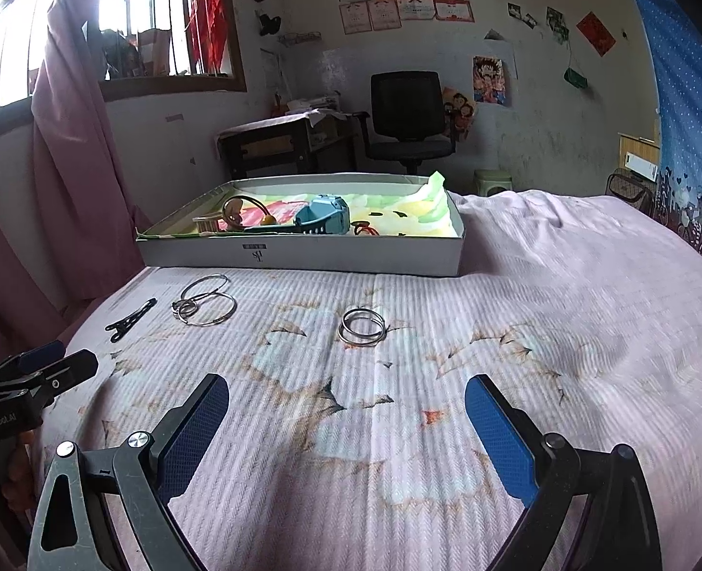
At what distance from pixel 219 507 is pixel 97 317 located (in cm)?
26.5

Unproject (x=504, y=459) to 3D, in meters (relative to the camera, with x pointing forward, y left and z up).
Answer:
(0.070, -0.047, -0.052)

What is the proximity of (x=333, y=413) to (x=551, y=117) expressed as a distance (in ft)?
8.350

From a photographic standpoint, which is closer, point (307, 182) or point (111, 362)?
point (111, 362)

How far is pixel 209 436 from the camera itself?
0.085 meters

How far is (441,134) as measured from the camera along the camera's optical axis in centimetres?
177.9

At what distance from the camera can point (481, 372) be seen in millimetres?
146

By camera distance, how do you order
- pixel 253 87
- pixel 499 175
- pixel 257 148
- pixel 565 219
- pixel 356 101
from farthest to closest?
pixel 356 101
pixel 499 175
pixel 253 87
pixel 257 148
pixel 565 219

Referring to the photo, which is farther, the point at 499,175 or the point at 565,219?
the point at 499,175

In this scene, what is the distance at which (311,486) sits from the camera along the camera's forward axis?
93 millimetres

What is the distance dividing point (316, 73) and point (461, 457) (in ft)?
7.553

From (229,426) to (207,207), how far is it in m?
0.394

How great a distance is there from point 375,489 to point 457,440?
0.042 metres

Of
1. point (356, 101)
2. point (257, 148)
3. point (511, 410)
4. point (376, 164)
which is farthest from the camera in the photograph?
point (376, 164)

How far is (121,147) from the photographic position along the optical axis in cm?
58.7

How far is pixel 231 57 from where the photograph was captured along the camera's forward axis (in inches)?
41.03

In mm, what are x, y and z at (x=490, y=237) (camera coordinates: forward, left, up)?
(341, -176, 61)

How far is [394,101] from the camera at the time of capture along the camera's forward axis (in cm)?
162.6

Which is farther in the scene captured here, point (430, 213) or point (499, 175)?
point (499, 175)

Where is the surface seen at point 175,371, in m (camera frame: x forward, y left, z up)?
(0.148, 0.103, -0.050)

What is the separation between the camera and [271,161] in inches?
42.37

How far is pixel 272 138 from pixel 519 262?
1.042 meters

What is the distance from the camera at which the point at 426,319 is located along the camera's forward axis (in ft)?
0.657
